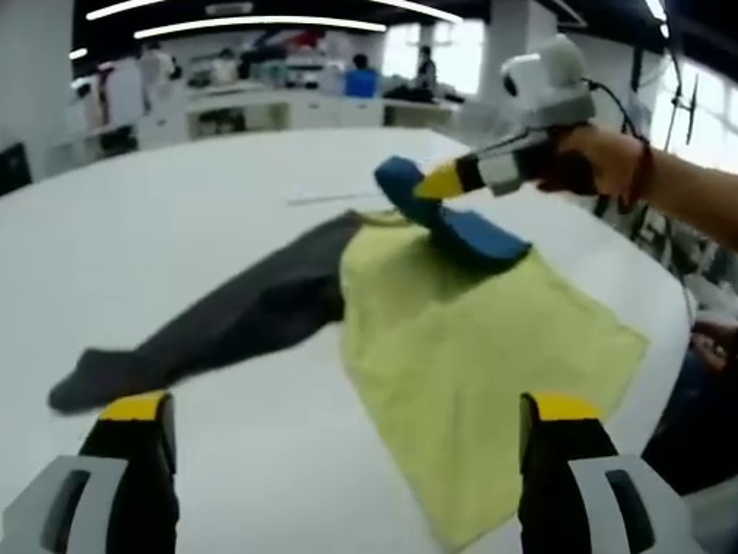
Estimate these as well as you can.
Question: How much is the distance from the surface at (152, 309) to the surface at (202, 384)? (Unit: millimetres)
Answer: approx 120 millimetres

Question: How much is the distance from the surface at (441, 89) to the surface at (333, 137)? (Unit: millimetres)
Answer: approx 3859 millimetres

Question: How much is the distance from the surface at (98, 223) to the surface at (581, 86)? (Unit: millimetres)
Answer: approx 711 millimetres

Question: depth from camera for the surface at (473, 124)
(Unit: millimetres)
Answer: Roughly 2335 millimetres.

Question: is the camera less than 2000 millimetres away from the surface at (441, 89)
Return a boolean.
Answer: false

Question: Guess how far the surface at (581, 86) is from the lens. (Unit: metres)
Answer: Roughly 0.176 metres from the viewpoint.

